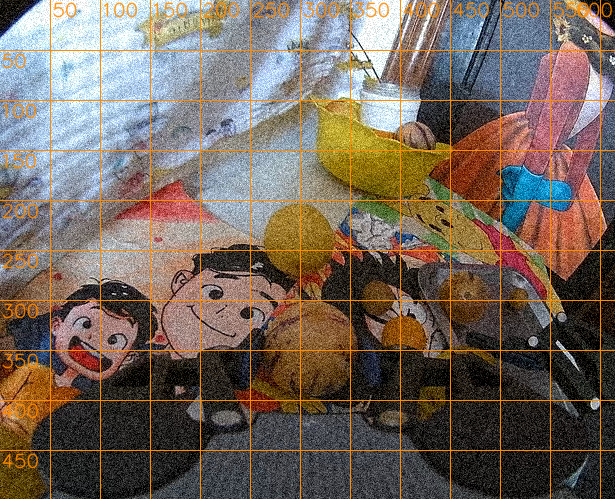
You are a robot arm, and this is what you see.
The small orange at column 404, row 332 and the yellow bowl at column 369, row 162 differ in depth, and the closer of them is the small orange.
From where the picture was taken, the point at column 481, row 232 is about 0.428 m away.
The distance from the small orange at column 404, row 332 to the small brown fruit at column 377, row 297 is 0.038 m.
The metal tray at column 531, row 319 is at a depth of 0.274 m.
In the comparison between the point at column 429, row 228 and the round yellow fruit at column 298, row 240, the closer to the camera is the round yellow fruit at column 298, row 240.
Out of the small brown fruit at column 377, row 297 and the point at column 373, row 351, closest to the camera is the point at column 373, row 351.
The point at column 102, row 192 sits 0.145 m from the camera.
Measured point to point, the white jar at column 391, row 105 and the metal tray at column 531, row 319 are 0.321 m apart.
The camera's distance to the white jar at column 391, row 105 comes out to 0.305 m.
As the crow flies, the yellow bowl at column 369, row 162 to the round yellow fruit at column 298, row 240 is 0.186 m.
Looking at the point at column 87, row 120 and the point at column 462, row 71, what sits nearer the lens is the point at column 87, row 120.
